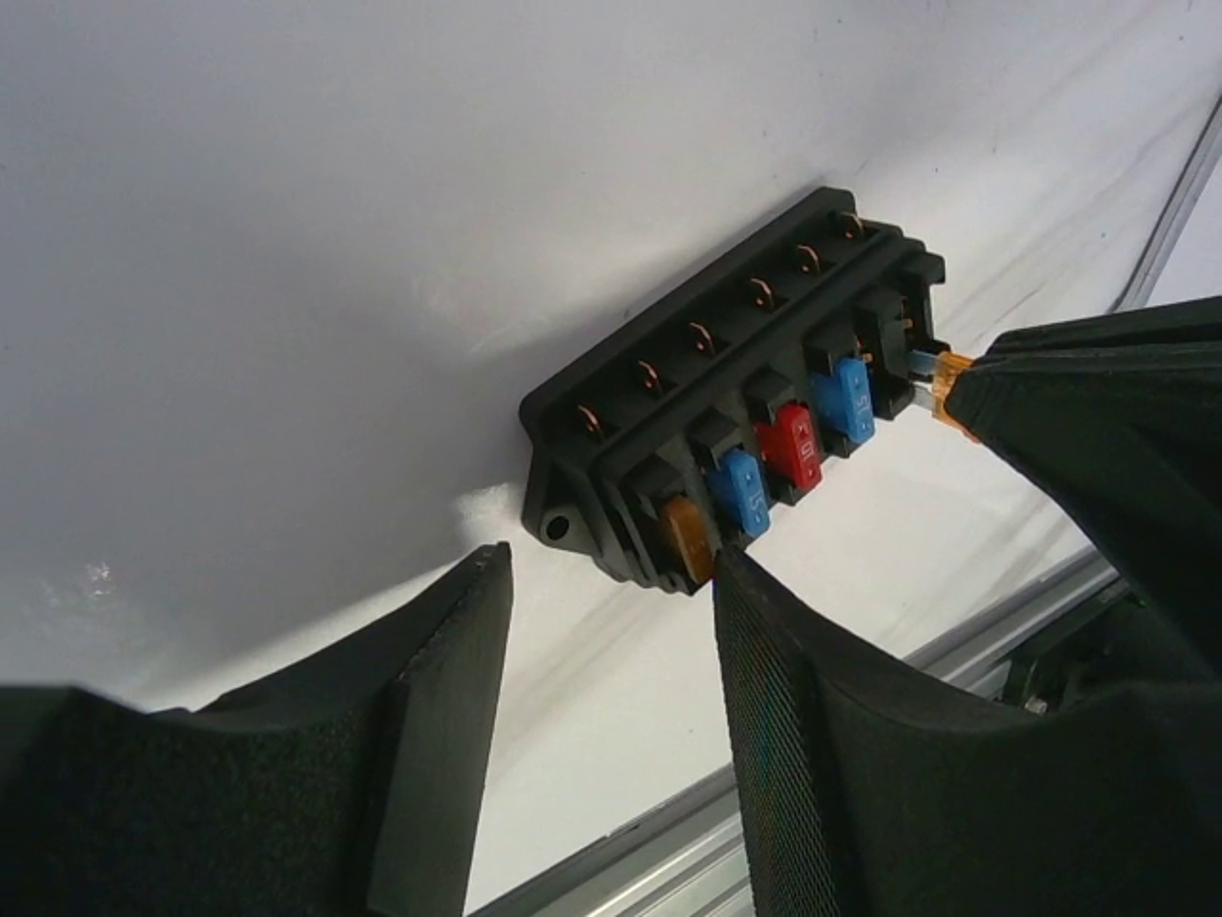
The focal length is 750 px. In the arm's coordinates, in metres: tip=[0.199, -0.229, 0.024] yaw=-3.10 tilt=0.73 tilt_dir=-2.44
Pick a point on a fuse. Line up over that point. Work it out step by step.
Fuse: at (736, 486)
Where the gripper would land: (554, 530)
Error right in the picture ~ 0.026 m
Error up in the picture ~ 0.014 m
Picture right, in the arm's axes = (cos(yaw), sin(yaw)) = (cos(-3.10), sin(-3.10)) = (-0.999, -0.042)
Picture up, in the arm's axes = (-sin(yaw), cos(yaw)) = (0.042, -0.999)
Move = error right * picture right + error up * picture up = 0.026 * (-0.999, -0.042) + 0.014 * (0.042, -0.999) = (-0.025, -0.015) m
New position = tip + move = (0.199, -0.229) + (-0.025, -0.015) = (0.174, -0.244) m
Length of the move = sqrt((-0.025)**2 + (-0.015)**2) = 0.029 m
Lined up before the move (within 0.02 m)? 0.029 >= 0.02, so no
